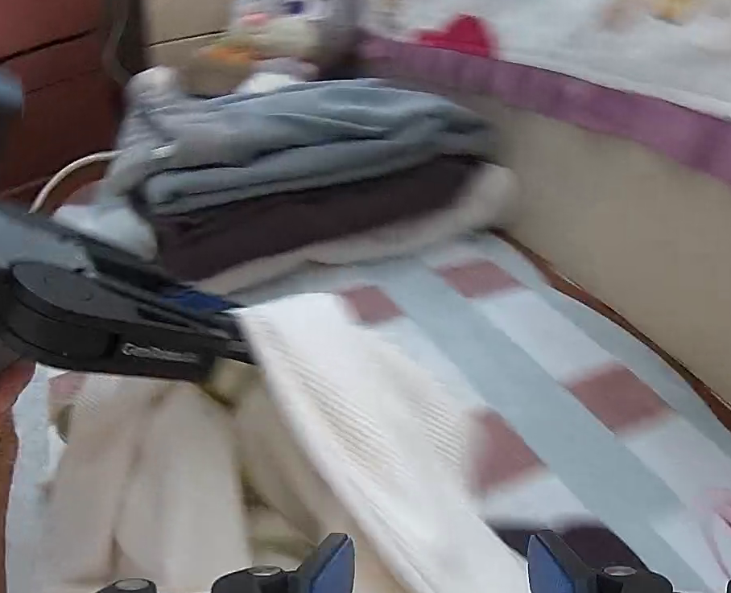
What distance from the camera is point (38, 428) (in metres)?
0.40

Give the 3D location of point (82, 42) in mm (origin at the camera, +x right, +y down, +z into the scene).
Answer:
(-391, -364, 714)

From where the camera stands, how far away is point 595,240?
523mm

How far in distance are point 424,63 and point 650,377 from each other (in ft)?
1.66

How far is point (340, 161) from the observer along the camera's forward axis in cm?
57.1

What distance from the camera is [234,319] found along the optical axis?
23.7 centimetres

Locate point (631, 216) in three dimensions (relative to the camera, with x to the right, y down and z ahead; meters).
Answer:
(0.221, -0.075, 0.473)

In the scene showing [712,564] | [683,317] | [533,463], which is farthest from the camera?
[683,317]

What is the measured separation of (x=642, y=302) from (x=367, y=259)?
10.52 inches

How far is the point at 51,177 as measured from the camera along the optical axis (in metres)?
0.77

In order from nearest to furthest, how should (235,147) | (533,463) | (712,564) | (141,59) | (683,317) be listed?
(712,564) < (533,463) < (683,317) < (235,147) < (141,59)

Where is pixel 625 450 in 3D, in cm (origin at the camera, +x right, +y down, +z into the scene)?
(16.6, 9.5, 35.1)

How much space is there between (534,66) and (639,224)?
0.638 feet

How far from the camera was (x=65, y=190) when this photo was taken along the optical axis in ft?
2.56

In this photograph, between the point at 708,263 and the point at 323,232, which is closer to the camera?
the point at 708,263

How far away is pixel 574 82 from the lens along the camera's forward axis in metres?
0.50

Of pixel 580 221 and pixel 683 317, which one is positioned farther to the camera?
pixel 580 221

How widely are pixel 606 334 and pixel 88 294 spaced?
0.41 m

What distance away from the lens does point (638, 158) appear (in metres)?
0.45

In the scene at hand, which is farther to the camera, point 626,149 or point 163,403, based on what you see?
point 626,149

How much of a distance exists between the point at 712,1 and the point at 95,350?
427 millimetres

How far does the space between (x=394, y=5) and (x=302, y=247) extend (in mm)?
417

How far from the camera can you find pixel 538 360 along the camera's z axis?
44.2cm
